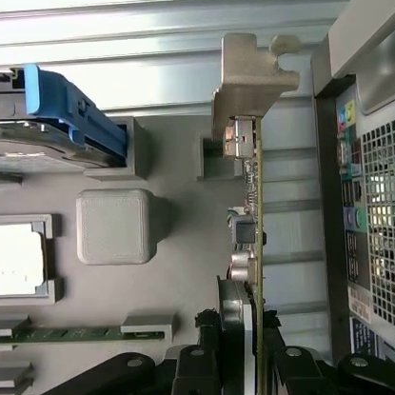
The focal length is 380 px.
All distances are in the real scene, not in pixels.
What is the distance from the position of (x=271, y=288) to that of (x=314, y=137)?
0.120m

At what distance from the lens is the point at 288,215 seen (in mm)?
284

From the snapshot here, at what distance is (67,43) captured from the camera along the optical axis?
0.967ft

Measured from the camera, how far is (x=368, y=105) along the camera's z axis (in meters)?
0.219

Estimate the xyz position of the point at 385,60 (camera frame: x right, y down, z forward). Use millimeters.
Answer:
(106, -77, 207)

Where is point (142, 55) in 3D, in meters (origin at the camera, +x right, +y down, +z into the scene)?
(-0.042, -0.108, 0.292)

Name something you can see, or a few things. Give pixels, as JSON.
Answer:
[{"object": "gpu", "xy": [254, 202]}]

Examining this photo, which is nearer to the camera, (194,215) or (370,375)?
(370,375)

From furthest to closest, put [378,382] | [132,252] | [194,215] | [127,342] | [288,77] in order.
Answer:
[194,215]
[127,342]
[132,252]
[288,77]
[378,382]

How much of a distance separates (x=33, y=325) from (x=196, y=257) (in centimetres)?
13.3

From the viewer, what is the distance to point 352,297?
0.257 m

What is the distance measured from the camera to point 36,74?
0.407 feet

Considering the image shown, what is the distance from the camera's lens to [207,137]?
0.802 feet

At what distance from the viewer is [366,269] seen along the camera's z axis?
232 mm

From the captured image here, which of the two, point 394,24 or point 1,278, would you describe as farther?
point 1,278

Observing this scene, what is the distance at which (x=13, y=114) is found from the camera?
0.135m

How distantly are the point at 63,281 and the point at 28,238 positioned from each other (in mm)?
41

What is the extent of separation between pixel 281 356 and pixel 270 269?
184 mm
